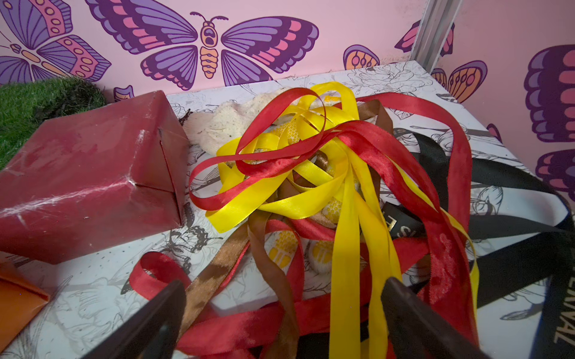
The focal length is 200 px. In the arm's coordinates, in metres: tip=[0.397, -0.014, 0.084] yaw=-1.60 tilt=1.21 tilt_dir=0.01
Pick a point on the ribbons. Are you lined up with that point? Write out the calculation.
Ribbons: at (298, 174)
Where the gripper would land if lowered vertically: (291, 313)
Offset right in the picture ≈ 0.009 m
Offset up in the picture ≈ 0.122 m
Picture right, in the arm's axes = (cos(yaw), sin(yaw)) = (cos(-1.60), sin(-1.60)) = (-0.029, -1.000)
Picture up, in the arm's axes = (-sin(yaw), cos(yaw)) = (1.000, -0.029)
Move = offset right · picture right + offset up · picture up = 0.009 · (-0.029, -1.000) + 0.122 · (1.000, -0.029) = (0.122, -0.013) m
New position = tip + move = (0.397, -0.014) + (0.122, -0.013) = (0.519, -0.027) m
Distance to move = √(0.122² + (-0.013)²) = 0.123 m
Lined up (within 0.02 m)? 0.123 ≥ 0.02, so no
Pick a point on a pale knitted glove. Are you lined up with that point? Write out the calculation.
Pale knitted glove: at (224, 124)
Where the gripper would land if lowered vertically: (291, 313)
Offset right in the picture ≈ -0.092 m
Offset up in the picture ≈ 0.218 m
Picture right, in the arm's axes = (cos(yaw), sin(yaw)) = (cos(-1.60), sin(-1.60)) = (-0.029, -1.000)
Picture up, in the arm's axes = (-sin(yaw), cos(yaw)) = (1.000, -0.029)
Move = offset right · picture right + offset up · picture up = -0.092 · (-0.029, -1.000) + 0.218 · (1.000, -0.029) = (0.221, 0.086) m
New position = tip + move = (0.397, -0.014) + (0.221, 0.086) = (0.618, 0.072) m
Distance to move = √(0.221² + 0.086²) = 0.237 m
Lined up (within 0.02 m)? 0.237 ≥ 0.02, so no
